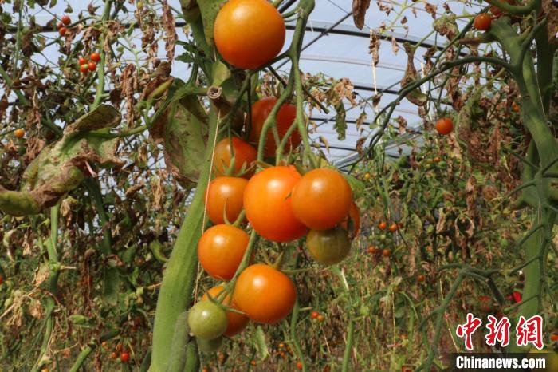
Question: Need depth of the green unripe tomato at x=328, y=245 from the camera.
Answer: approximately 16.6 in

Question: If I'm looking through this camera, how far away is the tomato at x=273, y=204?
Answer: approximately 16.8 in

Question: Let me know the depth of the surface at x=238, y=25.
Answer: approximately 17.5 in

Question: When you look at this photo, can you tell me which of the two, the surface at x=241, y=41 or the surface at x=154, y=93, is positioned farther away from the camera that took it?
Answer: the surface at x=154, y=93

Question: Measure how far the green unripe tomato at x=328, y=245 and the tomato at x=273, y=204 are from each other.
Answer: approximately 1.5 in

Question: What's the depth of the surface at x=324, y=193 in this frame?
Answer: approximately 15.8 in

